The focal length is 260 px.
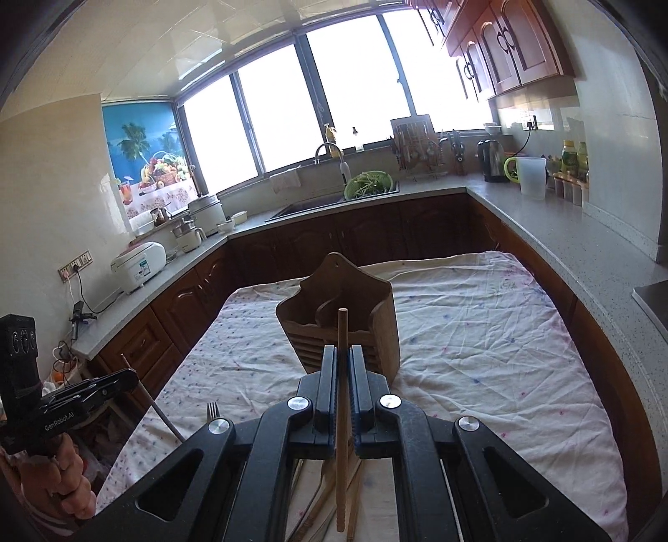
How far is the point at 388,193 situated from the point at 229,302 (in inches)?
37.33

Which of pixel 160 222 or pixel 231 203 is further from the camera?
pixel 231 203

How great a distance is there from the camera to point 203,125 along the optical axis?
1825mm

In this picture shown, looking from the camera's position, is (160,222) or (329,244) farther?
(160,222)

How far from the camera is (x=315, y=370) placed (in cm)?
38.5

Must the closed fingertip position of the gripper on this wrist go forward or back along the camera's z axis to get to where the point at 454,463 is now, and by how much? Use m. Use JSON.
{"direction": "back", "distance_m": 0.075}

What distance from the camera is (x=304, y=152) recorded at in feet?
6.113

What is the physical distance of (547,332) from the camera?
0.310 m

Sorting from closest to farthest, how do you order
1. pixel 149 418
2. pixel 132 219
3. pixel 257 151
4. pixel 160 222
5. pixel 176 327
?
pixel 149 418 → pixel 176 327 → pixel 132 219 → pixel 160 222 → pixel 257 151

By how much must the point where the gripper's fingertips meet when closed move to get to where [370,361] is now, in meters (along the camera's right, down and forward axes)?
(0.038, 0.058, 0.181)

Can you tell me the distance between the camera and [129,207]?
1355 millimetres

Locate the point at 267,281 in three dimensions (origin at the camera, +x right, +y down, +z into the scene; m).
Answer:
(-0.461, -0.033, 1.620)

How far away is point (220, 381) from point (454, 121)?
204.2 cm

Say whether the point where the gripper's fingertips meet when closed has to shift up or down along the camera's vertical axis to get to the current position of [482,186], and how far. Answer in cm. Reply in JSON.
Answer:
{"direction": "up", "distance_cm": 51.2}

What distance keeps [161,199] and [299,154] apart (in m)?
1.221

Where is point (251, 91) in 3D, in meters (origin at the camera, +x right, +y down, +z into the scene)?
(-0.753, -1.667, 1.635)

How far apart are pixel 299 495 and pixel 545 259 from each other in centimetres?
63.1

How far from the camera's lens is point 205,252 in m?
1.321

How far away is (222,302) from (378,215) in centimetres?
101.8

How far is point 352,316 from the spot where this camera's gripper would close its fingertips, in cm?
21.7

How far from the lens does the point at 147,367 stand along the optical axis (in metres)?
0.874

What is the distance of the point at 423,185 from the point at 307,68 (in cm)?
137.7

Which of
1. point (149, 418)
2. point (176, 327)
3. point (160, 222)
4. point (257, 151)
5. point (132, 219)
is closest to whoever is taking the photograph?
point (149, 418)

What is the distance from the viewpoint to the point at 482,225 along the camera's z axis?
0.958 metres

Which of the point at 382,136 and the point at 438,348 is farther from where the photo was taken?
the point at 382,136

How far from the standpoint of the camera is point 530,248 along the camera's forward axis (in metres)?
0.522

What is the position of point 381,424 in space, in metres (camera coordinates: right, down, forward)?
(0.013, 0.043, 0.071)
